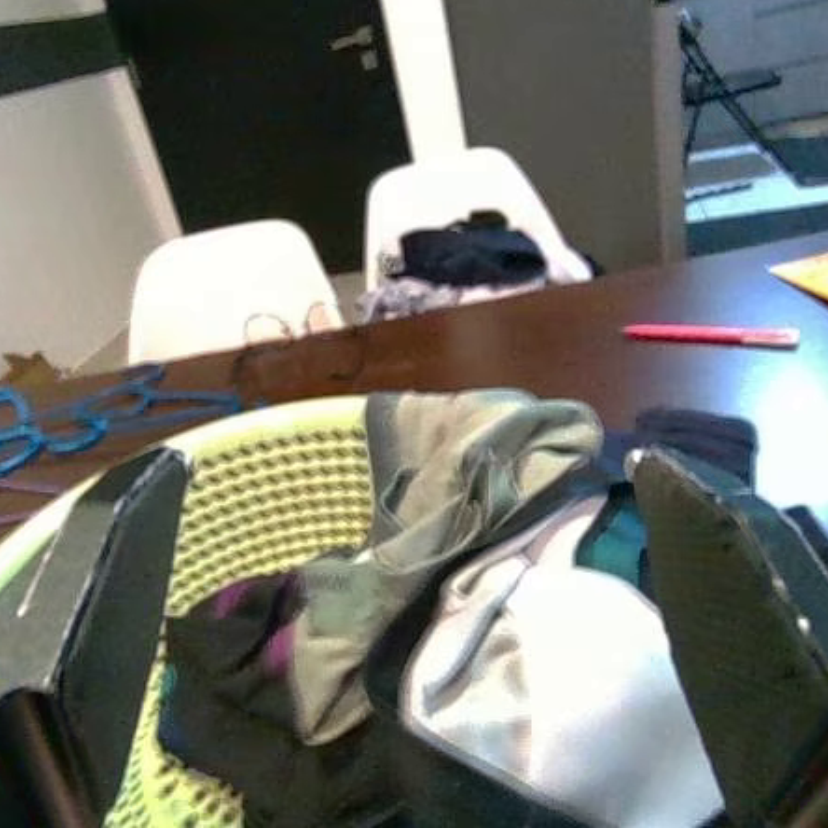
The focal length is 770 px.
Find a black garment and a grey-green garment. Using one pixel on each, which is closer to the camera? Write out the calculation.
Black garment: pixel (478, 250), depth ≈ 116.5 cm
Grey-green garment: pixel (457, 459), depth ≈ 32.6 cm
Compare the depths: 32.6 < 116.5
Closer to the camera: grey-green garment
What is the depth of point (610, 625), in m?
0.23
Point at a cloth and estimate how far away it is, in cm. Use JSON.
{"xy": [541, 674], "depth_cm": 22.1}
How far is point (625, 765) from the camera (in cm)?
21.2
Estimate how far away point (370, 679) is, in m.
0.26
